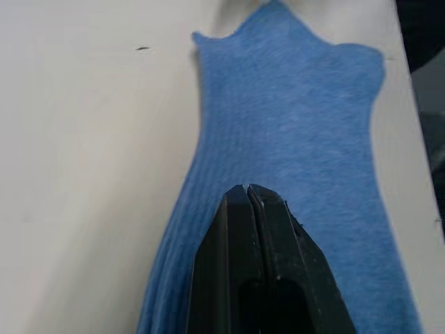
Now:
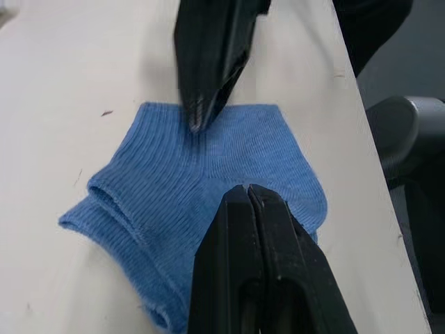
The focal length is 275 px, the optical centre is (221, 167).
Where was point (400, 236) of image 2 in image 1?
[437, 220]
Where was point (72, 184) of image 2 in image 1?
[97, 110]
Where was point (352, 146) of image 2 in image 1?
[394, 127]
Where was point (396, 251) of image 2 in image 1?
[431, 234]
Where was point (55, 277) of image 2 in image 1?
[64, 193]
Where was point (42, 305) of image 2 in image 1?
[47, 216]
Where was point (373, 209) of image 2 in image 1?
[409, 190]
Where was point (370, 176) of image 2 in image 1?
[411, 158]
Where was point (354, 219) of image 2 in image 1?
[389, 195]
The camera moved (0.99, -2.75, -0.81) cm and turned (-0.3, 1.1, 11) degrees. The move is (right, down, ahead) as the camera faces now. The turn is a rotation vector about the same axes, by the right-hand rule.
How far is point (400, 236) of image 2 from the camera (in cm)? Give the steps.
Same point in image 1: (437, 220)
Lens distortion: too large to triangulate
Estimated depth: about 12.6 cm
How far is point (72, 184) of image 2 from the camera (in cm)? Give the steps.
Same point in image 1: (97, 110)
Lens distortion: small
With the camera's turn undone = (97, 110) rotated by (0.3, -1.1, -11) degrees = (82, 133)
Shift in y = 133 - 184 = -51 px
Pixels from centre = 133 - 167 = -34 px
Depth = (focal length * move down - pixels from centre * move ahead) / shift = (275 * (-2.75) - (-34) * (-0.81)) / (-51) = (-756.25 - 27.54) / (-51) = -783.79 / (-51) = 15.4 cm
